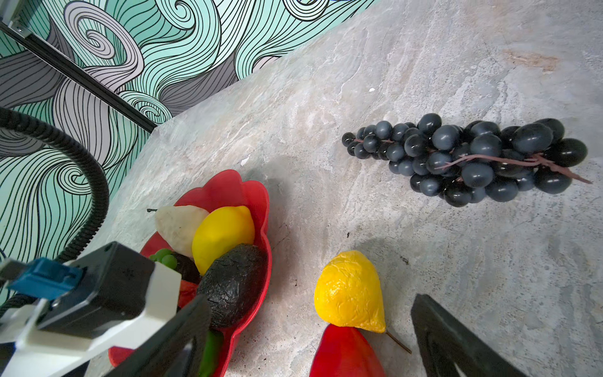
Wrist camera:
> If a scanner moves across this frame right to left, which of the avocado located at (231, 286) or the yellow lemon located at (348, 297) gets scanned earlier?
the yellow lemon
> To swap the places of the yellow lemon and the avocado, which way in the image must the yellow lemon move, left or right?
left
